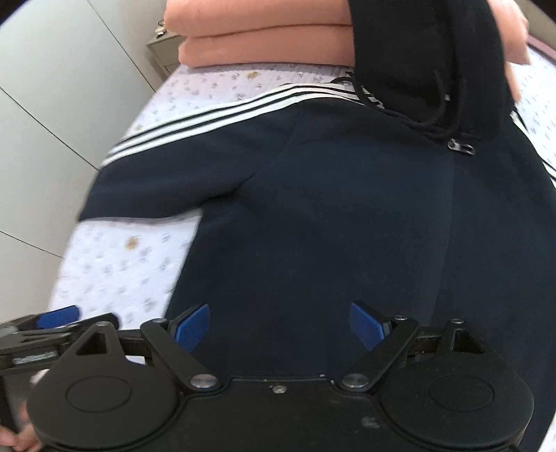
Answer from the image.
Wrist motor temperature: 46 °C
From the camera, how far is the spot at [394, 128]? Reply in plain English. 28.6 cm or so.
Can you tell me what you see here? I see a dark garment with striped sleeves laid flat on a white patterned cloth, with folded fabric behind it and the black and blue parts of my gripper in front.
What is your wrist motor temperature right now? 46 °C
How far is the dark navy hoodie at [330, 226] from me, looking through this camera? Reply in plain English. Approximately 26.1 cm.
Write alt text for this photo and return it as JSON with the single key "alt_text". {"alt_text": "A dark zip-up top with white stripes along the sleeves, spread out on a patterned white cloth beside folded fabric, with a black gripper in the foreground."}
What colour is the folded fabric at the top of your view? The folded fabric is a peachy pink.
